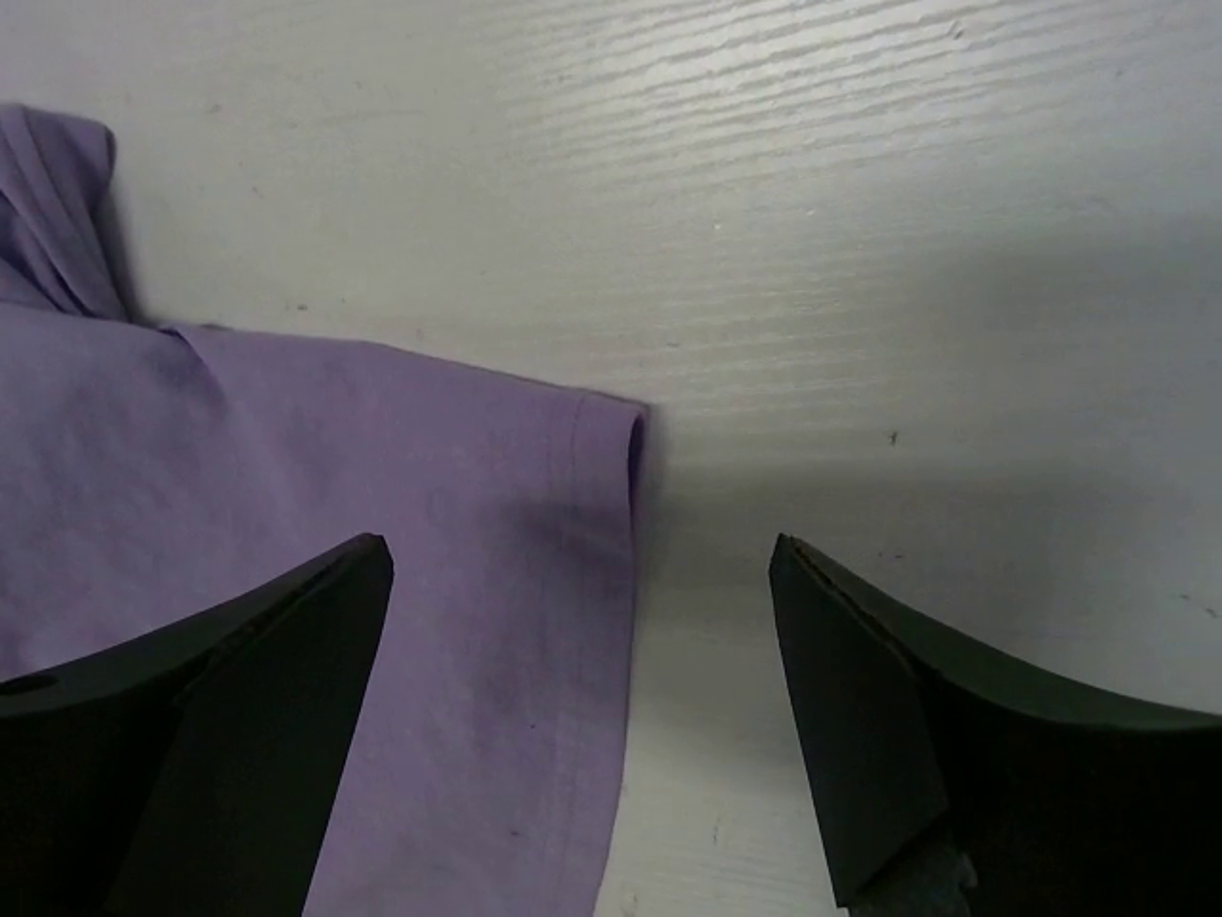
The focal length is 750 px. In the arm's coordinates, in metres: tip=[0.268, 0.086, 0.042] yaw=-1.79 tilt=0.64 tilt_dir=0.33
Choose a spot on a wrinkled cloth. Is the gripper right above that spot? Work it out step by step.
Wrinkled cloth: pixel (184, 463)
Spot straight below the gripper: (633, 498)
Offset right in the image: about -0.141 m
Offset up in the image: about -0.009 m, ignoring height (the point only appears above the landing spot because of the viewpoint)
Image right, in the arm's axes = (cos(yaw), sin(yaw)) = (cos(-1.79), sin(-1.79)) = (-0.217, -0.976)
Image up, in the arm's axes = (-sin(yaw), cos(yaw)) = (0.976, -0.217)
Move = offset right * image right + offset up * image up = -0.141 * (-0.217, -0.976) + (-0.009) * (0.976, -0.217) = (0.022, 0.140) m
Goal = tip + move = (0.268, 0.086) + (0.022, 0.140) = (0.290, 0.226) m
Length of the move = sqrt(0.022^2 + 0.140^2) = 0.142 m
Lined up (within 0.02 m)? 0.142 >= 0.02, so no
